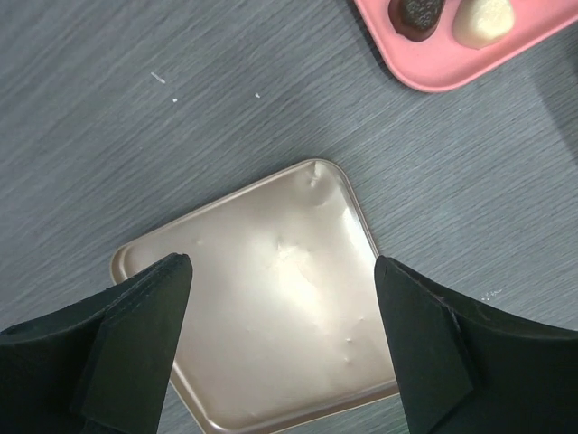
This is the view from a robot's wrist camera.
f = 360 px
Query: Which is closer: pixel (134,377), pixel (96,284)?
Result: pixel (134,377)
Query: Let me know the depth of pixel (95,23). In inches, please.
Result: 8.9 inches
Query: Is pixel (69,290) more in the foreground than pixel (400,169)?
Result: no
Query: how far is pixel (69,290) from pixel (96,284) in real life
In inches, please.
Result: 0.9 inches
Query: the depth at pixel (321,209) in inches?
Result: 9.6 inches
